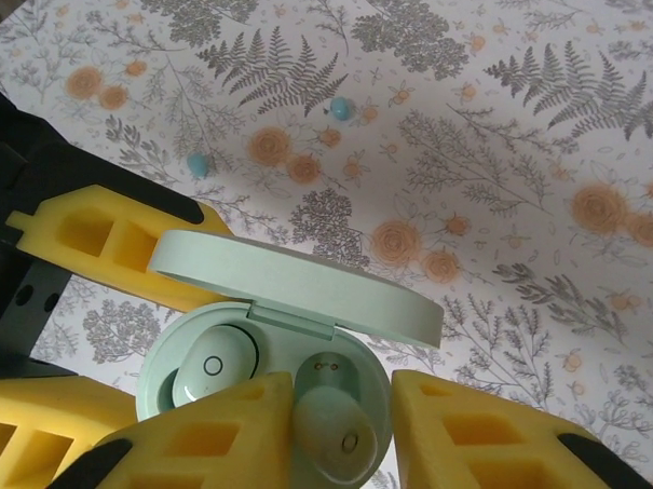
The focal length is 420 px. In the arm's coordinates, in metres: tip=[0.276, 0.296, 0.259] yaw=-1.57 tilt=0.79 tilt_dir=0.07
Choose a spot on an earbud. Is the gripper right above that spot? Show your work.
Earbud: pixel (221, 360)
Going straight down, the gripper lands at: (342, 390)
Error right in the picture ≈ -0.025 m
Error up in the picture ≈ 0.006 m
Picture right, in the arm's axes = (cos(yaw), sin(yaw)) = (cos(-1.57), sin(-1.57)) = (0.001, -1.000)
Picture up, in the arm's axes = (-sin(yaw), cos(yaw)) = (1.000, 0.001)
Move = error right * picture right + error up * picture up = -0.025 * (0.001, -1.000) + 0.006 * (1.000, 0.001) = (0.006, 0.025) m
Target = tip + move = (0.276, 0.296) + (0.006, 0.025) = (0.282, 0.321) m
Length of the move = sqrt(0.006^2 + 0.025^2) = 0.026 m
Lined up (within 0.02 m)? 0.026 >= 0.02, so no
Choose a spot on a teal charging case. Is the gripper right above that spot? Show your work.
Teal charging case: pixel (303, 299)
Going straight down, the gripper lands at: (342, 390)
Error right in the picture ≈ -0.004 m
Error up in the picture ≈ 0.014 m
Picture right, in the arm's axes = (cos(yaw), sin(yaw)) = (cos(-1.57), sin(-1.57)) = (0.001, -1.000)
Picture up, in the arm's axes = (-sin(yaw), cos(yaw)) = (1.000, 0.001)
Move = error right * picture right + error up * picture up = -0.004 * (0.001, -1.000) + 0.014 * (1.000, 0.001) = (0.014, 0.004) m
Target = tip + move = (0.276, 0.296) + (0.014, 0.004) = (0.290, 0.300) m
Length of the move = sqrt(0.014^2 + 0.004^2) = 0.015 m
Lined up (within 0.02 m)? 0.015 < 0.02, so yes
